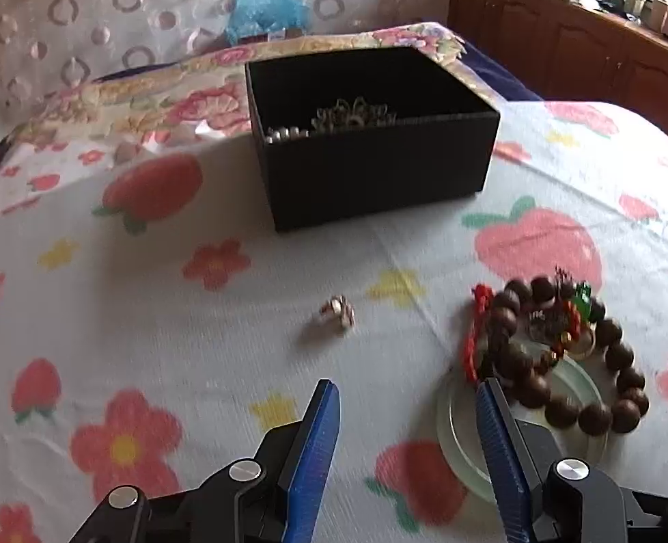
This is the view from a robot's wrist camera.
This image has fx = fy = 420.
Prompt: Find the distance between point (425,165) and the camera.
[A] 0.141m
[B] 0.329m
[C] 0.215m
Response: C

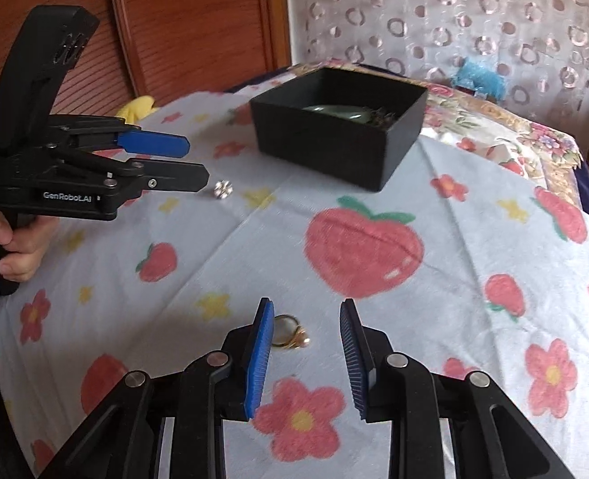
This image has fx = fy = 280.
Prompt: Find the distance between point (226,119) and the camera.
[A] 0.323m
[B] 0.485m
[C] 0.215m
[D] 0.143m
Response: A

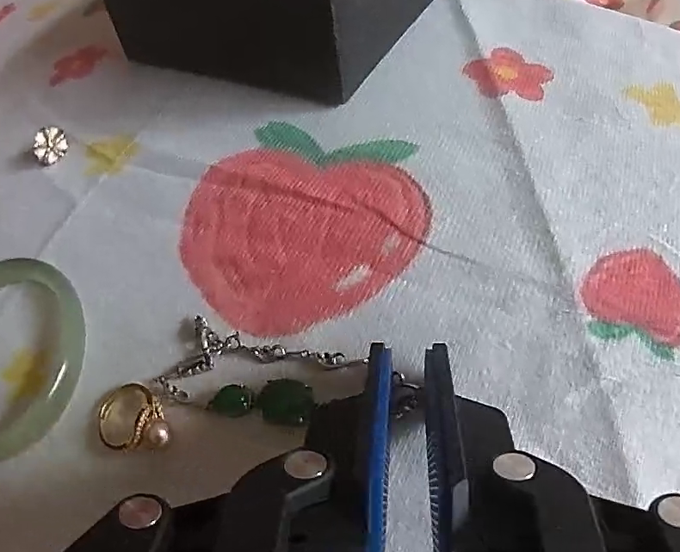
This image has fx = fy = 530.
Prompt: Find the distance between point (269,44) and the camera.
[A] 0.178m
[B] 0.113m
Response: A

